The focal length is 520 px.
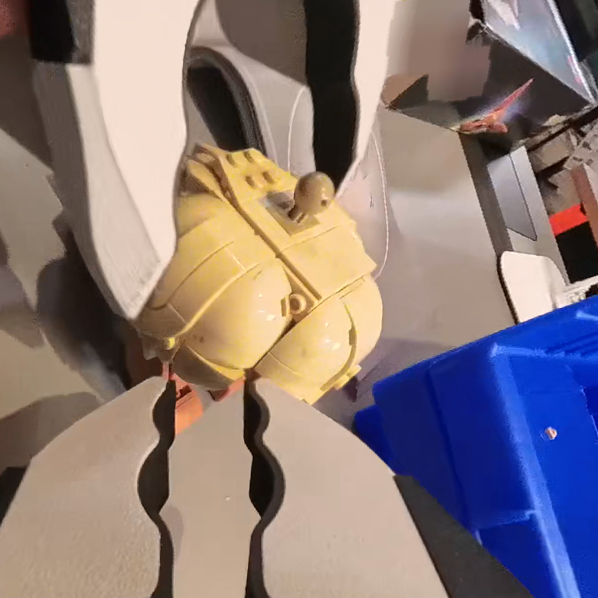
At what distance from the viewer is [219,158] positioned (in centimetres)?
14.5

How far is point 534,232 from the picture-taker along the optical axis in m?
0.615

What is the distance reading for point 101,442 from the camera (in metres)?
0.093

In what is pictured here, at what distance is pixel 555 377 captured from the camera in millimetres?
333

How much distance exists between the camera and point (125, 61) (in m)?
0.097

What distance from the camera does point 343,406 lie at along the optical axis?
10.17 inches

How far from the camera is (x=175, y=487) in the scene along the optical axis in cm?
16.7

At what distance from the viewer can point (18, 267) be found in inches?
6.39

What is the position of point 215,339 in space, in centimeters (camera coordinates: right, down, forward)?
(-2.1, 1.1, 12.5)

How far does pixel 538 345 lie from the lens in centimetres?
22.7

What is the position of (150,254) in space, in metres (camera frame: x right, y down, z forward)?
(-0.034, -0.008, 0.115)
